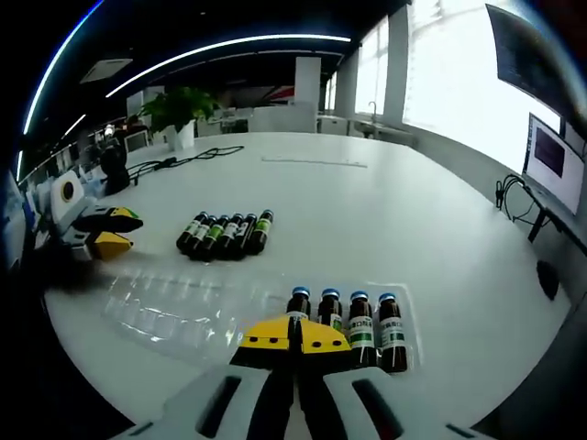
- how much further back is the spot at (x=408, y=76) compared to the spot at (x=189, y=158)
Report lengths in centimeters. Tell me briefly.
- The spot at (x=408, y=76) is 93.1 centimeters farther back.
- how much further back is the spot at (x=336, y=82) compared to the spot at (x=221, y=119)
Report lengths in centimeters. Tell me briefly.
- The spot at (x=336, y=82) is 127.9 centimeters farther back.
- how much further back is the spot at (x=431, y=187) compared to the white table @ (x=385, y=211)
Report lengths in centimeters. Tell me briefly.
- The spot at (x=431, y=187) is 12.7 centimeters farther back.
